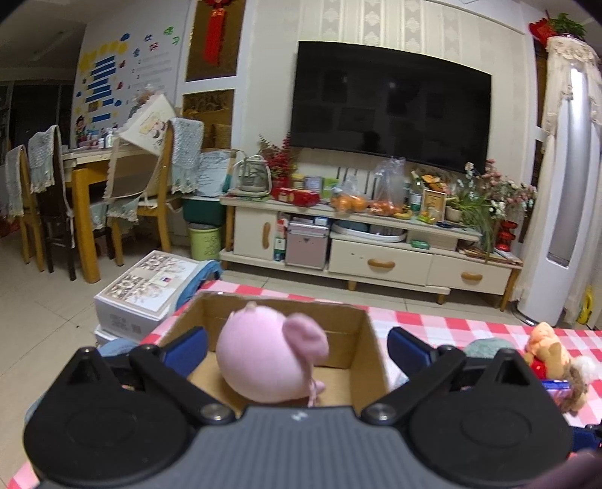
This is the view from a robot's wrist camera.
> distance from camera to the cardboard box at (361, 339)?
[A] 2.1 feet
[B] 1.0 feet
[B] 1.0 feet
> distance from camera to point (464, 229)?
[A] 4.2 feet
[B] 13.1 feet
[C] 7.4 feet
[A] 4.2 feet
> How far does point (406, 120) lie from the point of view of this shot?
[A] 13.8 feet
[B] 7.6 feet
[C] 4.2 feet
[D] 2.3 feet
[C] 4.2 feet
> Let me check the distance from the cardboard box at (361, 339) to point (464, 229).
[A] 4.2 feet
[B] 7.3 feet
[A] 4.2 feet
